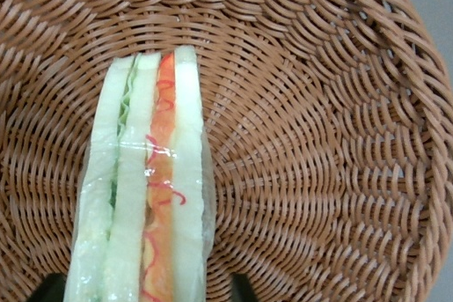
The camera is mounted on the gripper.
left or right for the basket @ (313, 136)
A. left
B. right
B
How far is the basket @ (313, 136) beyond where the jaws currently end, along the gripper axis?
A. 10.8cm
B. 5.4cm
B
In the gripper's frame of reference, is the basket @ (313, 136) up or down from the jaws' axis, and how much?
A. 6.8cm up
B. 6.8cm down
A
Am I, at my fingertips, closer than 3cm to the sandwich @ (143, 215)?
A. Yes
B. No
B
